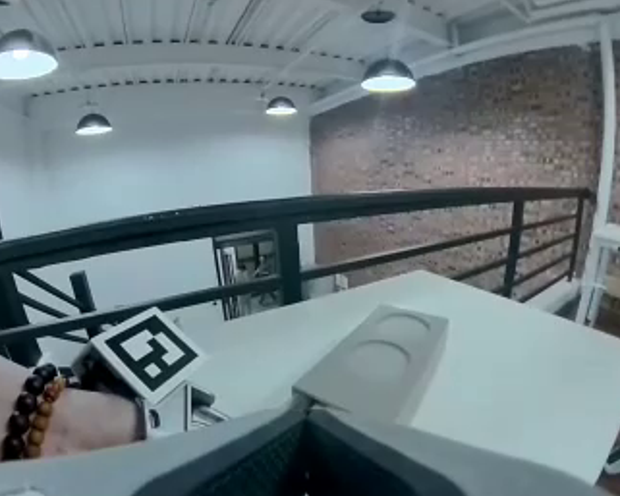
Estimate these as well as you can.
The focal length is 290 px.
Looking through the camera, the box @ (377, 356) is about 1.1ft away.
Relative to the camera, the surface at (476, 141) sits at a depth of 10.4ft.
The actual distance between the box @ (377, 356) and the surface at (267, 33) is close to 14.2ft.
The distance separating the surface at (476, 141) and the surface at (93, 363) is roughly 12.9ft.
Of the surface at (93, 363) and the surface at (337, 29), the shallower in depth is the surface at (93, 363).
The Euclidean distance from the surface at (219, 87) to the surface at (186, 126) measures 3.2ft.
The range from the camera to the surface at (267, 33) is 11.2ft.
